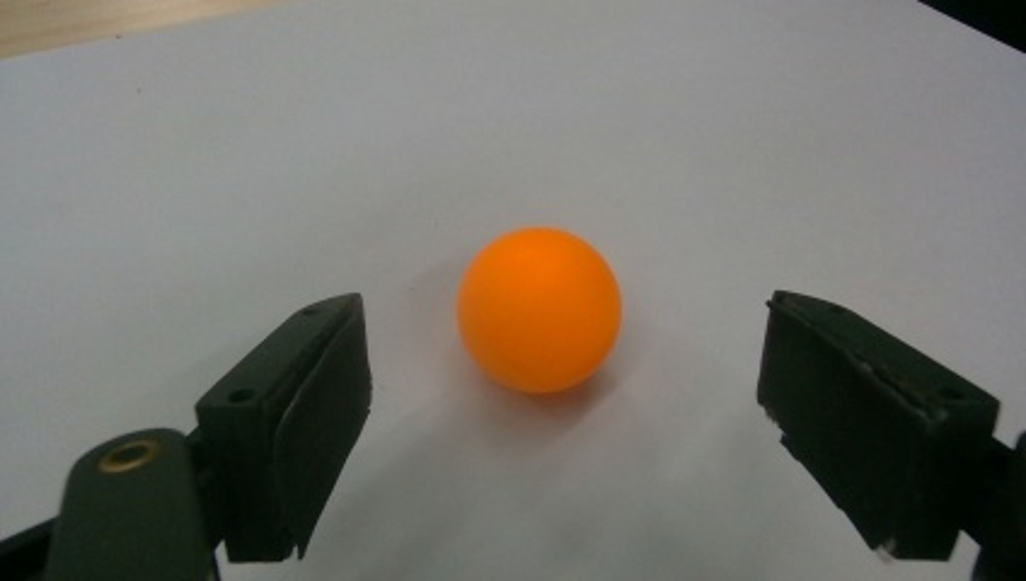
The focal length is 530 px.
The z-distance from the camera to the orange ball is four inches.
